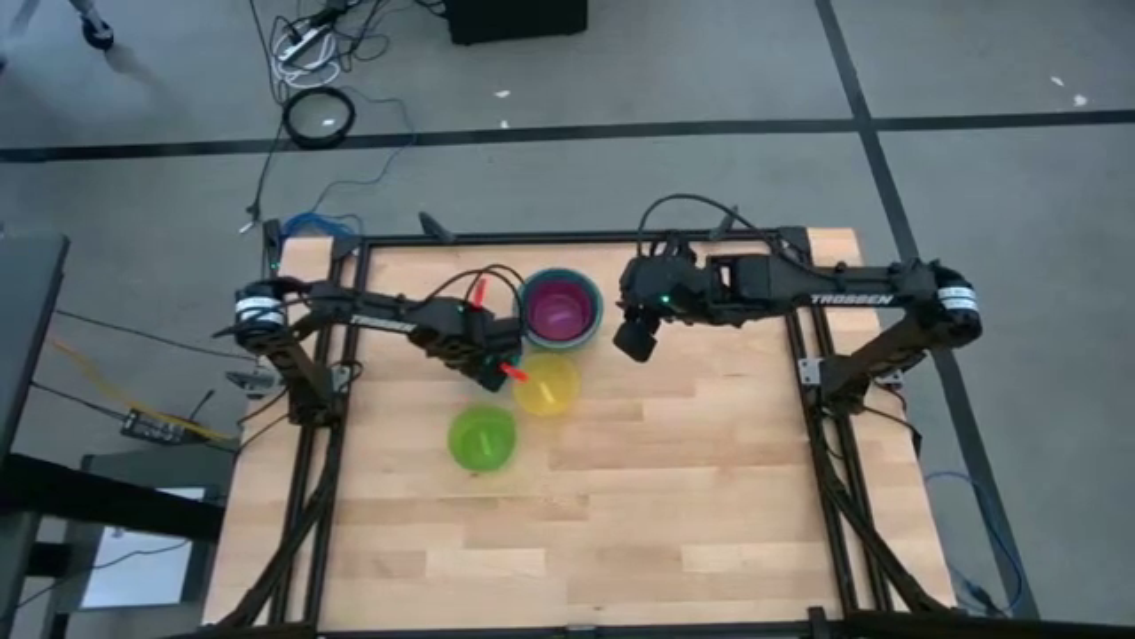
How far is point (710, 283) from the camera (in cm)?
69.3
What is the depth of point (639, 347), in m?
0.80
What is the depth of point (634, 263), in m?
0.76
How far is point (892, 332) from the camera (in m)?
0.79
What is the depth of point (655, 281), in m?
0.69
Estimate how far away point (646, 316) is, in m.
0.82
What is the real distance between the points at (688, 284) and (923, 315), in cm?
27.6
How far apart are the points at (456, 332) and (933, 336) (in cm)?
61.1
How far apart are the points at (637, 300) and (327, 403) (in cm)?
53.6
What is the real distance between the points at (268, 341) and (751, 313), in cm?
58.1
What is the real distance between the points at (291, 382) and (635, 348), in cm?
51.6
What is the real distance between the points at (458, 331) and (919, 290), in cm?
58.1
